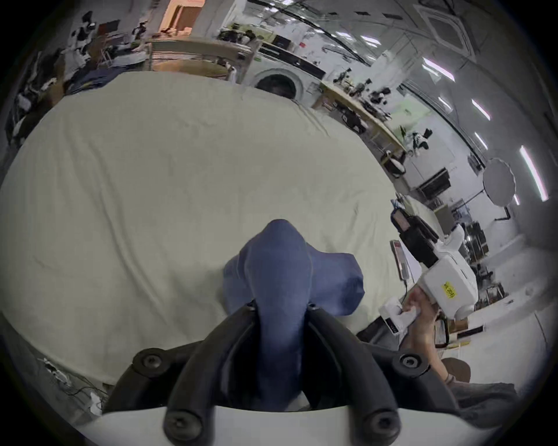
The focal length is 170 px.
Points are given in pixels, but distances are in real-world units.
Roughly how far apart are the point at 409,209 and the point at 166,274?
1.937 metres

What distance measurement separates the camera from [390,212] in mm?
669

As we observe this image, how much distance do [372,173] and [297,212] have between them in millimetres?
669

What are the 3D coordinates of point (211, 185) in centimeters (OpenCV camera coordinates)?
(-13.3, -7.3, 30.0)

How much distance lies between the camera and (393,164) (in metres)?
3.138

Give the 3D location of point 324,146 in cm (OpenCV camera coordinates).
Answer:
(18.9, -32.0, 62.6)

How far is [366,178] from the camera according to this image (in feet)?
2.266

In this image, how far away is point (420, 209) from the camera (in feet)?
5.070

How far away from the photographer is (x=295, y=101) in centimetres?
81.8

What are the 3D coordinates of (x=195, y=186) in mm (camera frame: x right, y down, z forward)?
(-158, -69, 283)

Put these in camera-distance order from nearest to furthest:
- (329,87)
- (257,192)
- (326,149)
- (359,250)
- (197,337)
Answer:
(197,337)
(257,192)
(359,250)
(326,149)
(329,87)

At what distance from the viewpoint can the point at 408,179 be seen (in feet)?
11.974

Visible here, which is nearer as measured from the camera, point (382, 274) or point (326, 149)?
point (382, 274)

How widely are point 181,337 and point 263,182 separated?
335 millimetres

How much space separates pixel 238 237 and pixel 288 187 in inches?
7.41

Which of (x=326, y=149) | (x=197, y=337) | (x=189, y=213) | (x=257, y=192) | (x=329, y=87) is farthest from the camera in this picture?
(x=329, y=87)

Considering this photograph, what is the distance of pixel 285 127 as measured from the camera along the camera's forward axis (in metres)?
0.561

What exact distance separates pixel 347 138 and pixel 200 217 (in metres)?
0.975

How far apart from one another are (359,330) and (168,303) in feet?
1.278

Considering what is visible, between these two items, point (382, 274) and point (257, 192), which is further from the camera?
point (382, 274)

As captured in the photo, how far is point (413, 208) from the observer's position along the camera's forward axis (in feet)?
4.453

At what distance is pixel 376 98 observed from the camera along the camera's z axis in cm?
281.9

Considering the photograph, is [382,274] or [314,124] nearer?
[382,274]
